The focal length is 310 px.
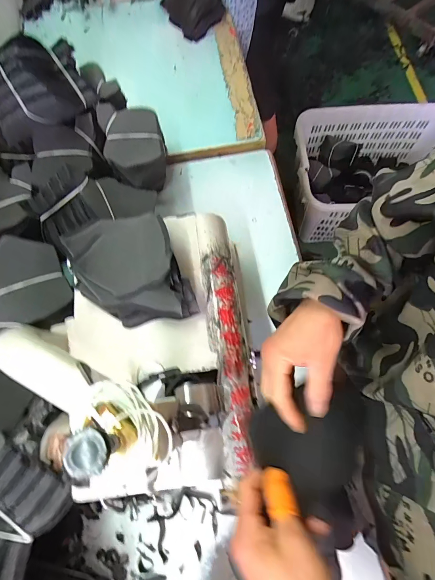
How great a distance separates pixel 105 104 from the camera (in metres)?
0.54

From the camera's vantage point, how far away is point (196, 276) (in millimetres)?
413

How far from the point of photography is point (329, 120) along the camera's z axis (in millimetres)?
1307

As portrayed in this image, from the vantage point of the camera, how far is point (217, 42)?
719 mm

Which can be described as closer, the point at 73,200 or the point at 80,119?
the point at 73,200

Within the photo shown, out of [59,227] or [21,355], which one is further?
[59,227]

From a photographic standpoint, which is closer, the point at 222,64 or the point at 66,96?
the point at 66,96

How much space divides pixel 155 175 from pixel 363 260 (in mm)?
390

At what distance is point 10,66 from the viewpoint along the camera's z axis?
45.6cm

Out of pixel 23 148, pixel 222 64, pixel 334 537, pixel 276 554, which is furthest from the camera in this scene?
pixel 222 64

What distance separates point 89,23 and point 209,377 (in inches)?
36.72

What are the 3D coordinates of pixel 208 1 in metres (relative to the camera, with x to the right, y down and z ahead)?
(-0.023, -0.718, 0.766)

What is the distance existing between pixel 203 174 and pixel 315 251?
0.93 metres

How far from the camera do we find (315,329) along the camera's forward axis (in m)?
0.29

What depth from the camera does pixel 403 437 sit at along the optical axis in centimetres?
29.9

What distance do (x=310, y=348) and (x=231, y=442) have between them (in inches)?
5.92

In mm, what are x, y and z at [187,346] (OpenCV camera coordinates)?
(-38, 71, 384)

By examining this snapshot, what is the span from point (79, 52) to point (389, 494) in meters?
1.09

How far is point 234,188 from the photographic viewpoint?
0.63m

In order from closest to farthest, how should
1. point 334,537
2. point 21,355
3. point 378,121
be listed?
point 21,355, point 334,537, point 378,121

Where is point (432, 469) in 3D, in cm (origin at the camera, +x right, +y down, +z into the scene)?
(18.5, 15.5, 26.5)

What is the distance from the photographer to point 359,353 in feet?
1.30

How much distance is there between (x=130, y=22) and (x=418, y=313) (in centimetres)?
90.9
